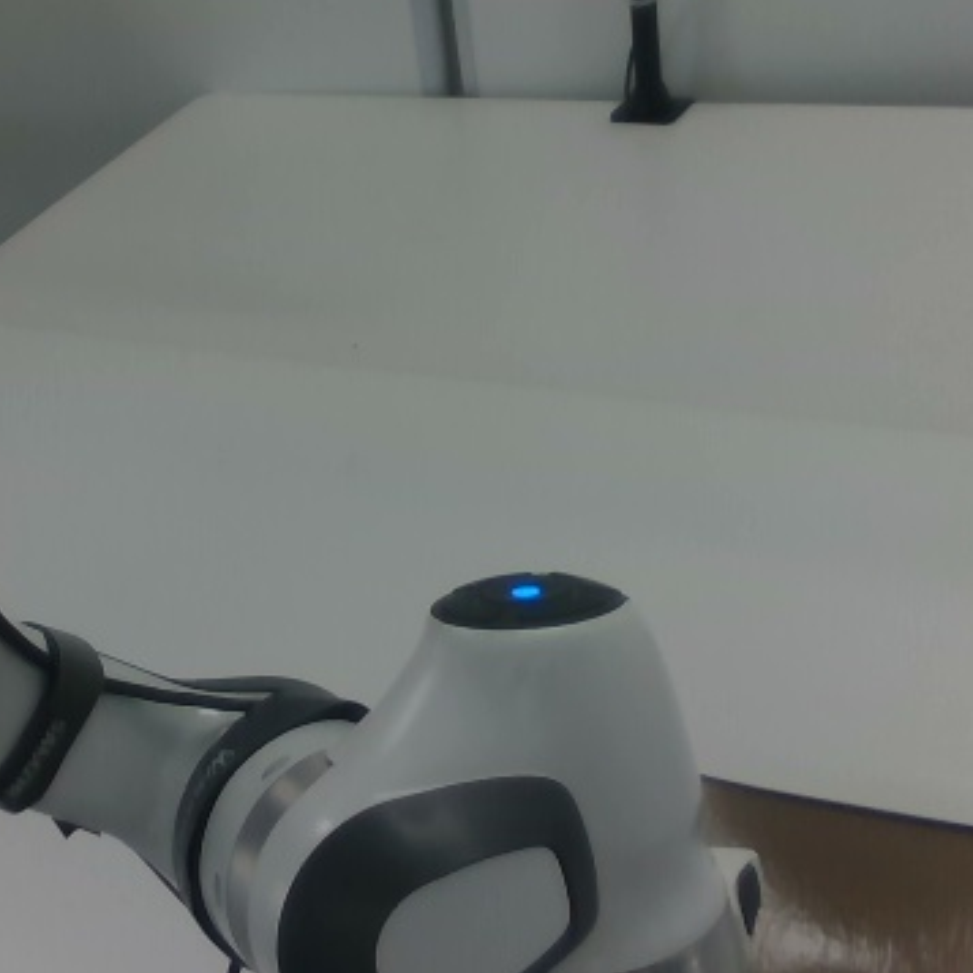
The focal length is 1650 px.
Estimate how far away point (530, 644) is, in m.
0.552
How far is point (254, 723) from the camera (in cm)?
61.8
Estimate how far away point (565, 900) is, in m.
0.542
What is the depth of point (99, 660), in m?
0.608
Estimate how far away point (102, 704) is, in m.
0.601
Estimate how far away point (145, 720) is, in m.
0.613
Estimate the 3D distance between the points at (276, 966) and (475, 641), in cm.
12.4
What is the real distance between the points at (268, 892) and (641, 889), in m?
0.133
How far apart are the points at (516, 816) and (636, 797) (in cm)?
5.0
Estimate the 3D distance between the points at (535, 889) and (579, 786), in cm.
4.0
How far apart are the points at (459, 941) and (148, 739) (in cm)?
14.6
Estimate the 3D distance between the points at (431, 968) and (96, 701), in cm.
15.6
